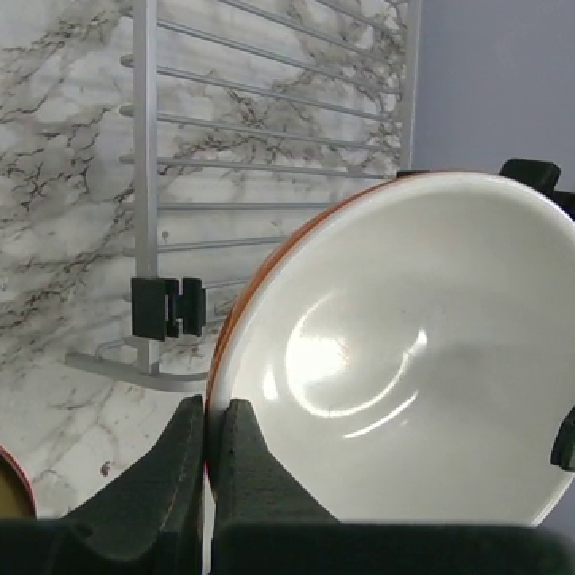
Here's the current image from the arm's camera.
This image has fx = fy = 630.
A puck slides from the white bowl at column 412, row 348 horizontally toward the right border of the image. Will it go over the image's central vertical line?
No.
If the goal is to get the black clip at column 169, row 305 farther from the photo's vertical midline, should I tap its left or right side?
Right.
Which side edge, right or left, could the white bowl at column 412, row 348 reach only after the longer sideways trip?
Left.
